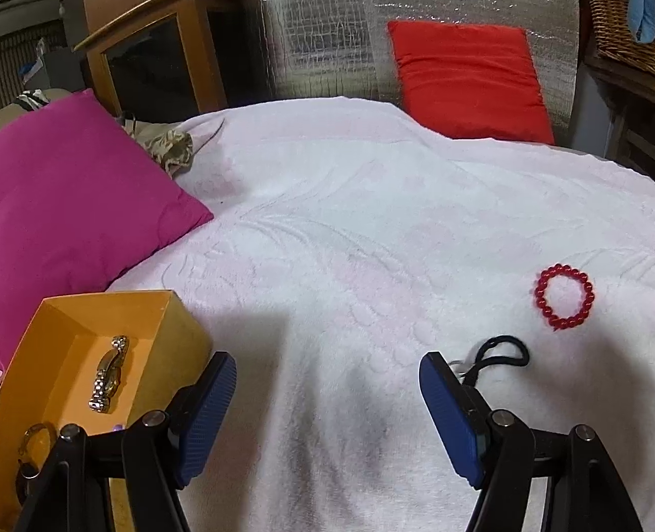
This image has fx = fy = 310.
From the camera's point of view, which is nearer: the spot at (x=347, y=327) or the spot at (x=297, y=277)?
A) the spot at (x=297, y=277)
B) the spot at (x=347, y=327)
B

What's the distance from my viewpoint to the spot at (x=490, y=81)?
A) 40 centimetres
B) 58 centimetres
B

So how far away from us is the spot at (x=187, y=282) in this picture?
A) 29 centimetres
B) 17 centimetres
A

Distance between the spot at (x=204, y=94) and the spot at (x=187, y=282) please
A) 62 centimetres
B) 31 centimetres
A

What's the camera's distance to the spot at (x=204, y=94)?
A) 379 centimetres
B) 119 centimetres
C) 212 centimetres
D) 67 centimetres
D

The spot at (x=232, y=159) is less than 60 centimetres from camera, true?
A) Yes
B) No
A

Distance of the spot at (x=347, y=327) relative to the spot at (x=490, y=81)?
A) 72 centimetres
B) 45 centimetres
A

